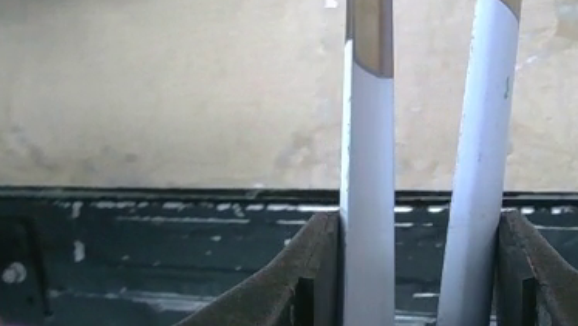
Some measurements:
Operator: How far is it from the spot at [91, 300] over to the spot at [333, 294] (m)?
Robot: approx 0.37 m
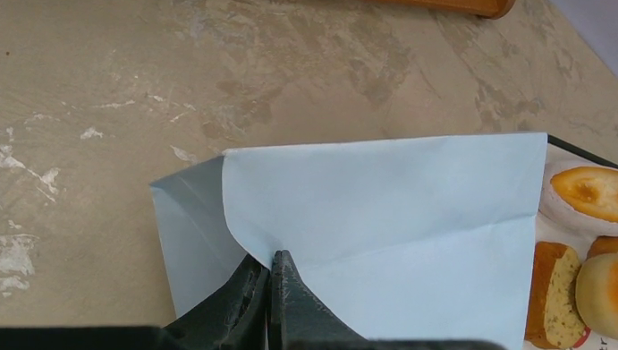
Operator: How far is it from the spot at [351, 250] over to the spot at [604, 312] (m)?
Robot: approx 0.33 m
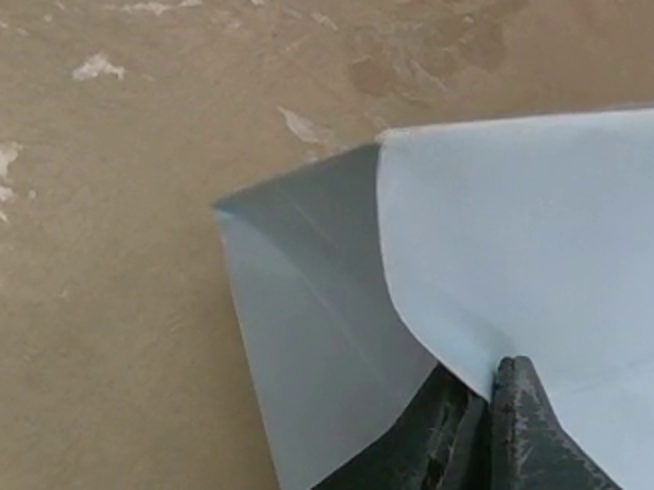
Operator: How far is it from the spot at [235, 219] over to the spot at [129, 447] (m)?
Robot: approx 0.09 m
